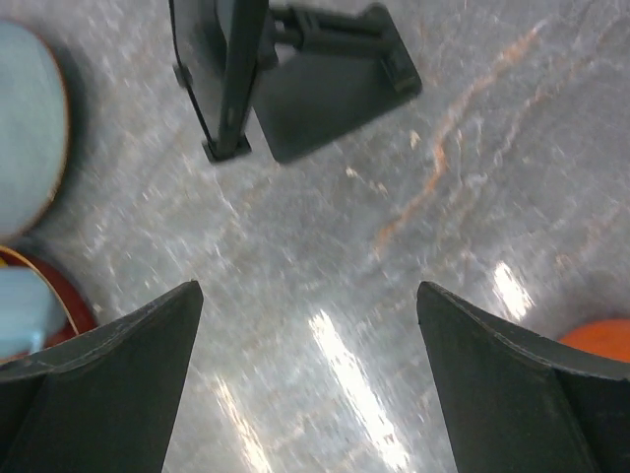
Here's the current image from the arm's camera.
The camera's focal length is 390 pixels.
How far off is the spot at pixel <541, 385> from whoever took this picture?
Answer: Around 2.7 in.
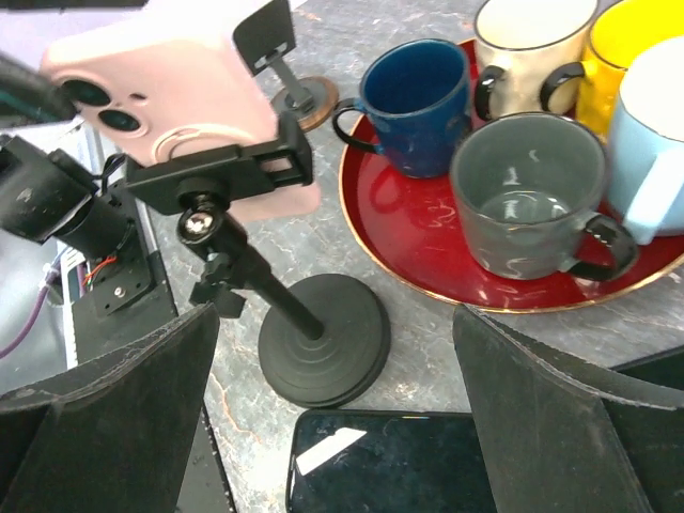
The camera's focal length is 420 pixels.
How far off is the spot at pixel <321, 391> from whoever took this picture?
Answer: Around 12.2 in.
